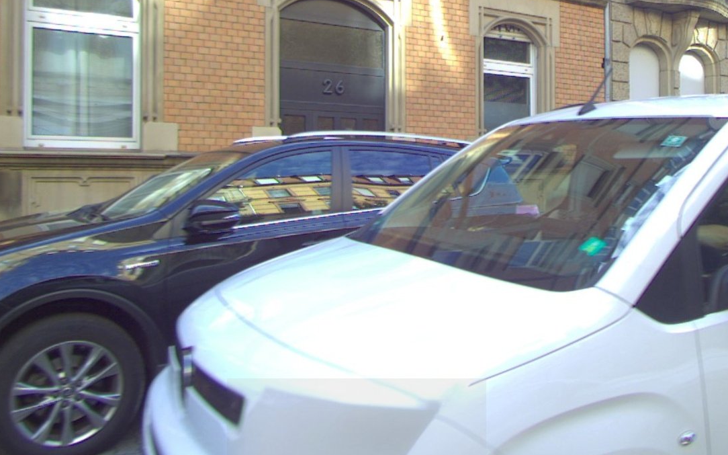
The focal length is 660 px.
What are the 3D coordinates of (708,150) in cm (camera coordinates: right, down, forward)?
(108, -23, 196)

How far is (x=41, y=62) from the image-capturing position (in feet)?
24.4

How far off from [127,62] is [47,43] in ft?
2.78

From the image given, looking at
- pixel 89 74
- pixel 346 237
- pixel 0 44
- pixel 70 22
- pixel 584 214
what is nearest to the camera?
pixel 346 237

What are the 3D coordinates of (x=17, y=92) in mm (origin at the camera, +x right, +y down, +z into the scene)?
(-3503, -1346, 7059)

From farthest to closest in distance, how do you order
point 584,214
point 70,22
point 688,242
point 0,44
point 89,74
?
point 89,74 > point 70,22 > point 0,44 > point 584,214 > point 688,242

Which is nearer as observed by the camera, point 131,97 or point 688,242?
point 688,242

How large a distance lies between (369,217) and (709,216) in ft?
4.97

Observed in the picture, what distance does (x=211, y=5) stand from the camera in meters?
7.50

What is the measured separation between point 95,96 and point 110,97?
0.16 metres

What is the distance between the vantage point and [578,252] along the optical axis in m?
3.37

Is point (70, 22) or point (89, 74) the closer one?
point (70, 22)

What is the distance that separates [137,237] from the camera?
12.1ft

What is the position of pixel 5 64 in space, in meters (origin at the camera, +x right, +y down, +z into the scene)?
(-3.49, -1.55, 6.77)

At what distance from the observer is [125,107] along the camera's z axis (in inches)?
294

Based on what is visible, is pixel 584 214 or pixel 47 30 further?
pixel 47 30

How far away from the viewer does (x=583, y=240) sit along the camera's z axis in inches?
134

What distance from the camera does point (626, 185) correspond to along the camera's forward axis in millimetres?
3190

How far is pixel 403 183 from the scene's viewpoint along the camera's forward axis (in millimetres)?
3285

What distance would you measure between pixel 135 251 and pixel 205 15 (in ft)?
15.1

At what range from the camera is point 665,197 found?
191 centimetres

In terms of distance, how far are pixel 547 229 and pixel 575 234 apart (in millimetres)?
163

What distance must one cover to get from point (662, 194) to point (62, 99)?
282 inches
